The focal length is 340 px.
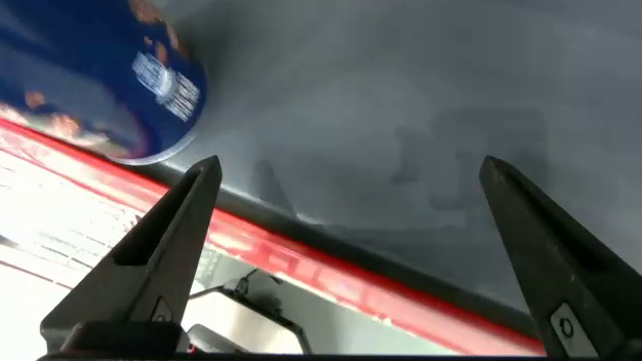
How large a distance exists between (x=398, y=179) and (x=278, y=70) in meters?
0.083

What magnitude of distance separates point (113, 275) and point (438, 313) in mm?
120

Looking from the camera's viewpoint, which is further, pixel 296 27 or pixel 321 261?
pixel 296 27

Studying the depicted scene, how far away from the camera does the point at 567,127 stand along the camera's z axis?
15.4 cm

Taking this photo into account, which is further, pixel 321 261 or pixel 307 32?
pixel 307 32

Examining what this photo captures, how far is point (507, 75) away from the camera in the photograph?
0.533 feet

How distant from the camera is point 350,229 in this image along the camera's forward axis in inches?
6.03

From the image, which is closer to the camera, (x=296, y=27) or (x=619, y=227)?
(x=619, y=227)

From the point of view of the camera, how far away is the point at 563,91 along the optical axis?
0.158 m

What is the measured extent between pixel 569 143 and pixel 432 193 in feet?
0.218

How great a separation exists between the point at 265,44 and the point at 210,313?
843mm

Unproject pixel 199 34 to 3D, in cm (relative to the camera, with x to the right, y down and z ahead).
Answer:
(-6.6, -7.9, 18.4)

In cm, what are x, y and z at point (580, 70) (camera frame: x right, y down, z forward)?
(12.4, -5.3, 16.0)

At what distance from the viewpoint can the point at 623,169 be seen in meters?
0.147

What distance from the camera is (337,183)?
0.157 meters

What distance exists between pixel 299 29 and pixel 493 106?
0.105 metres

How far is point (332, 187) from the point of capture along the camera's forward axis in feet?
0.513

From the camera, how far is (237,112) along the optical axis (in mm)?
169

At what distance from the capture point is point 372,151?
15.9cm

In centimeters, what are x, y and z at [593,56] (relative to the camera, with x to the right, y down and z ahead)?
(13.1, -5.9, 16.1)

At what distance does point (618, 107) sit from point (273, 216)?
16.7 cm
